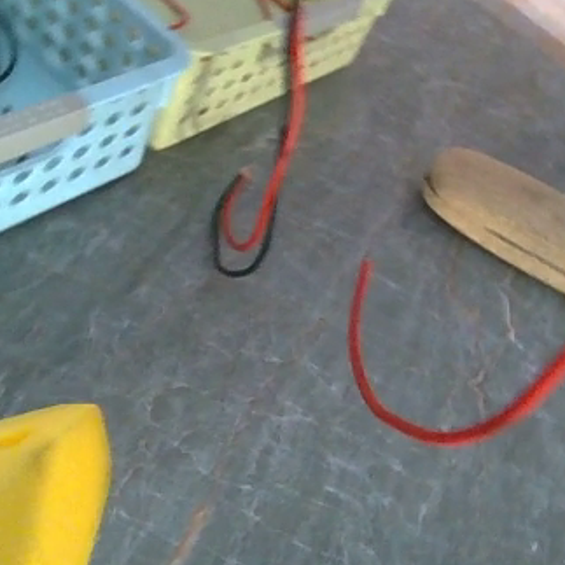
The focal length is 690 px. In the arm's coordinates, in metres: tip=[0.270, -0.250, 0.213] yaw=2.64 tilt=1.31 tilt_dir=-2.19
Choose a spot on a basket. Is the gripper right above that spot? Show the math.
Basket: pixel (275, 58)
Where the gripper would land: below the image
Error right in the image ≈ 0.005 m
Error up in the image ≈ 0.306 m
Image right, in the arm's axes = (cos(yaw), sin(yaw)) = (cos(2.64), sin(2.64)) = (-0.877, 0.481)
Image up, in the arm's axes = (-sin(yaw), cos(yaw)) = (-0.481, -0.877)
Move = error right * image right + error up * image up = 0.005 * (-0.877, 0.481) + 0.306 * (-0.481, -0.877) = (-0.152, -0.266) m
Target = tip + move = (0.270, -0.250) + (-0.152, -0.266) = (0.118, -0.516) m
Length of the move = sqrt((-0.152)^2 + (-0.266)^2) = 0.306 m
Lined up (within 0.02 m)? 0.306 >= 0.02, so no
